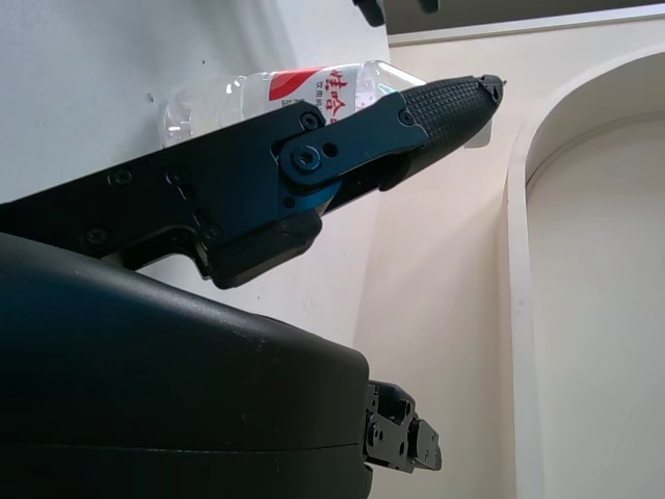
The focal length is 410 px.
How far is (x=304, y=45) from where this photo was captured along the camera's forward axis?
16.03 inches

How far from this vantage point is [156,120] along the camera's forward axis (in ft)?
0.707

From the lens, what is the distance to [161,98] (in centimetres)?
21.7
